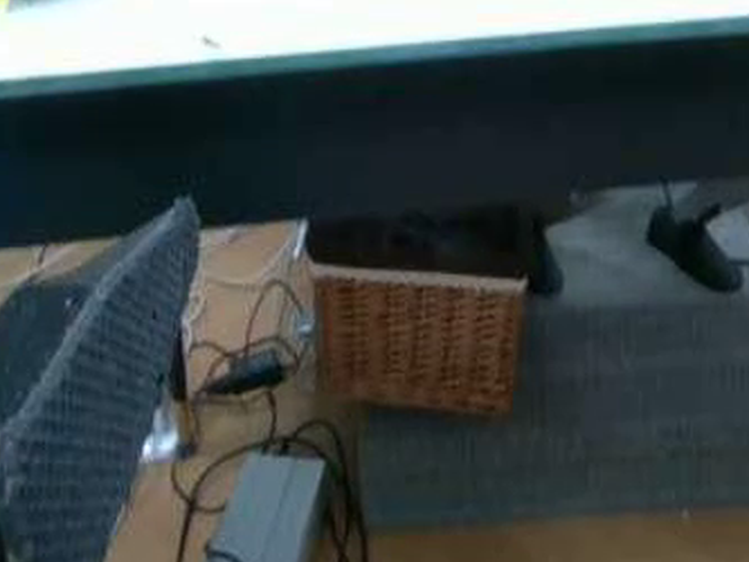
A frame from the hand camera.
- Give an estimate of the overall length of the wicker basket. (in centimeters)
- 29.1cm.
